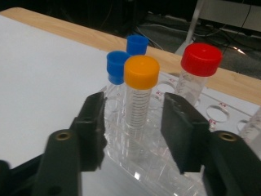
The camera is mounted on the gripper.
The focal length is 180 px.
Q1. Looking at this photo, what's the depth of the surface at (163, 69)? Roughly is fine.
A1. about 34 centimetres

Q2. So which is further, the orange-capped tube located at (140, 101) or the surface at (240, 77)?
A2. the surface at (240, 77)

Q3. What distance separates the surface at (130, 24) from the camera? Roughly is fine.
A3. about 162 centimetres

